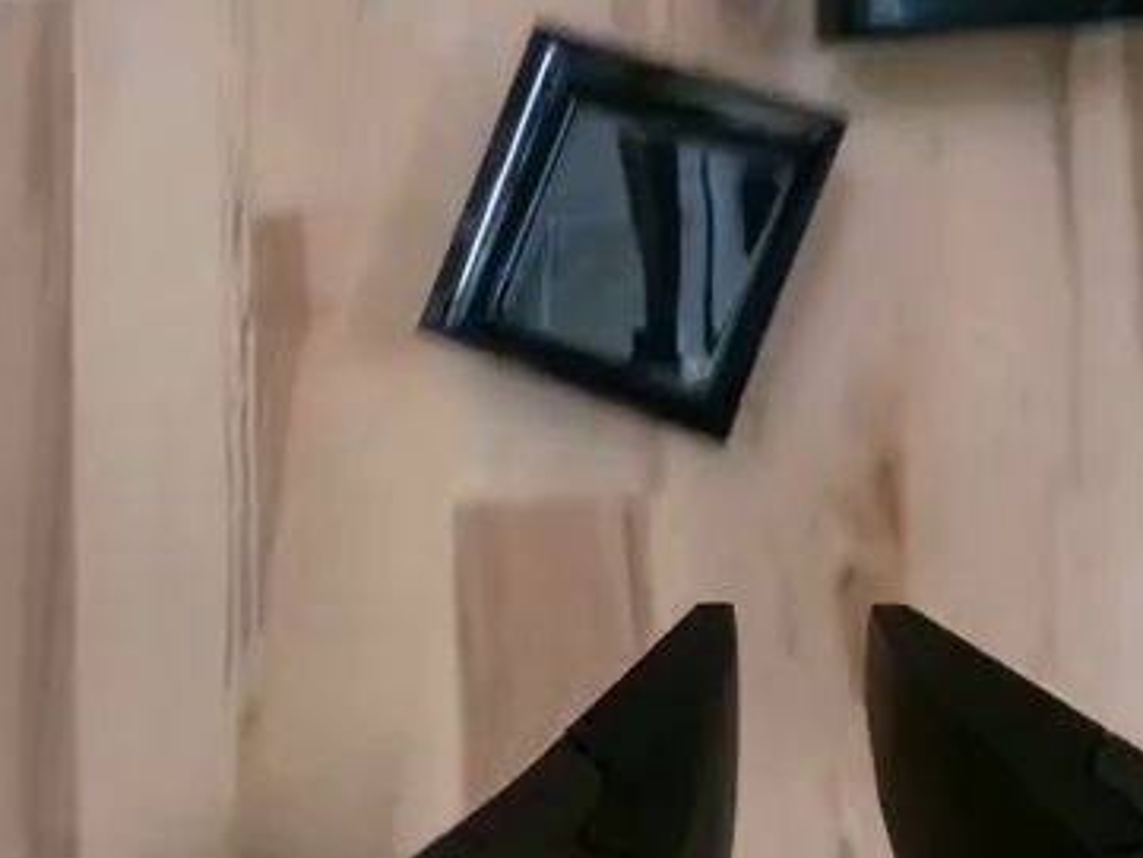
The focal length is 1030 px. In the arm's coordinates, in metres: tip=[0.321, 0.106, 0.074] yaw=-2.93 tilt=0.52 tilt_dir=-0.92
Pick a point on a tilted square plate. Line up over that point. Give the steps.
Tilted square plate: at (637, 223)
Going straight down, the gripper lands at: (878, 612)
Offset right in the image ≈ -0.043 m
Offset up in the image ≈ 0.073 m
Image right, in the arm's axes = (cos(yaw), sin(yaw)) = (cos(-2.93), sin(-2.93)) = (-0.978, -0.210)
Image up, in the arm's axes = (-sin(yaw), cos(yaw)) = (0.210, -0.978)
Move = offset right * image right + offset up * image up = -0.043 * (-0.978, -0.210) + 0.073 * (0.210, -0.978) = (0.057, -0.062) m
Goal = tip + move = (0.321, 0.106) + (0.057, -0.062) = (0.378, 0.044) m
Length of the move = sqrt(0.057^2 + (-0.062)^2) = 0.084 m
Lined up already (within 0.02 m)? 0.084 >= 0.02, so no
